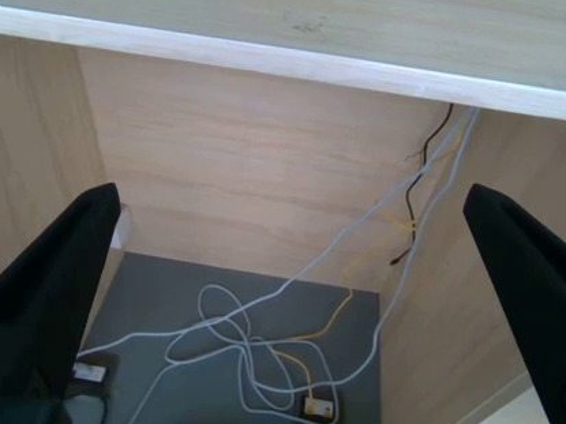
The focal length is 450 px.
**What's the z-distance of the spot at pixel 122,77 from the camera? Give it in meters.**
It's about 0.836 m away.

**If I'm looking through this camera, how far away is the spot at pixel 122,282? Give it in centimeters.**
About 117.6 cm from the camera.

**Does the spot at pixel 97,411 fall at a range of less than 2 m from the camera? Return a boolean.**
True

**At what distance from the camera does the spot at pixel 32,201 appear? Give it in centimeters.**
About 69.4 cm.

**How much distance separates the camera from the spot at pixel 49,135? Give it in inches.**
Looks like 28.7 in.

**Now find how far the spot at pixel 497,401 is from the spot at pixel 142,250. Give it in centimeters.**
91.7 cm or so.

